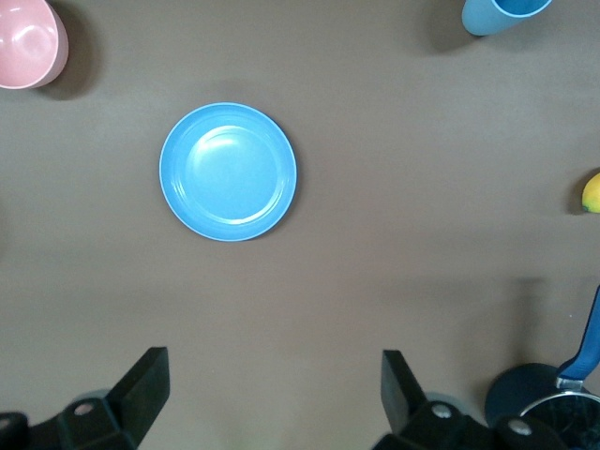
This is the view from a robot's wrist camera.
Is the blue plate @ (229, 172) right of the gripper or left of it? Left.
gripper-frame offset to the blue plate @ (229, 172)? 9.5 cm left, 9.7 cm up, 39.4 cm forward.
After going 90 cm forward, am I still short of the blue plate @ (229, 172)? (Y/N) N.
